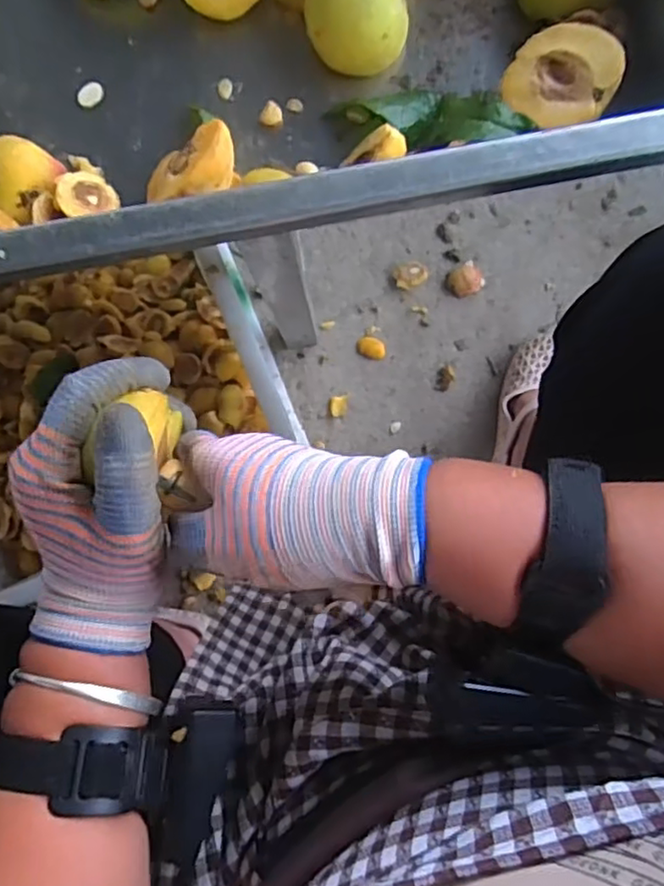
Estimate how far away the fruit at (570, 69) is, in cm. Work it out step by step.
Edge pixels: (503, 75), (623, 75)
Physical size ≈ 6.6 cm
Apparent size = 623 - 503 = 120 px
Focal length ≈ 640 px
Distance = focal length * physical size / apparent size = 640 * 6.6 / 120 = 35.2 cm
